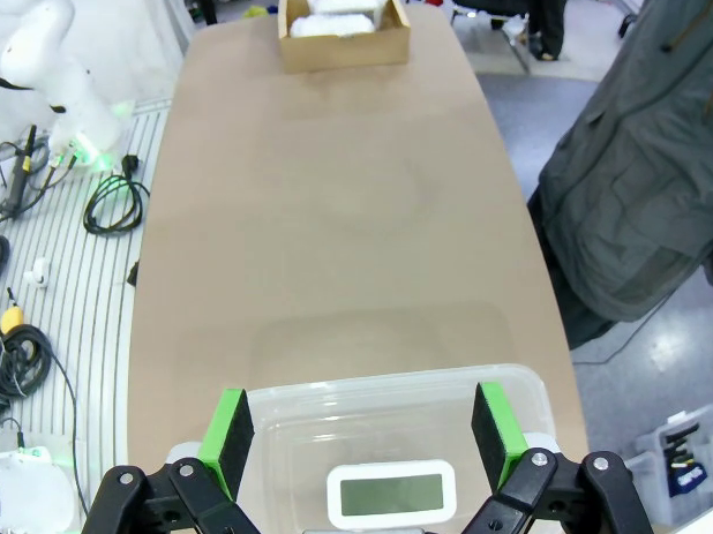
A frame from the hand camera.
**Question:** Depth reading at the spot at x=270, y=104?
**Answer:** 28.3 inches

**Question:** camera to the cardboard box @ x=342, y=31 distance pls
**Answer:** 27.7 inches

**Question:** which is nearer, the spot at x=167, y=168 or the spot at x=652, y=189
**Answer:** the spot at x=652, y=189

**Question:** If I'm looking through this camera, how far away is the clock @ x=390, y=494?
**Answer:** 15.6 inches

**Question:** Measure the tub @ x=378, y=396 to the clock @ x=390, y=494, straight line.
**Answer:** 4.3 inches

**Question:** Which lies at the greater depth: the spot at x=29, y=415 or the tub @ x=378, y=396?
**Answer:** the spot at x=29, y=415

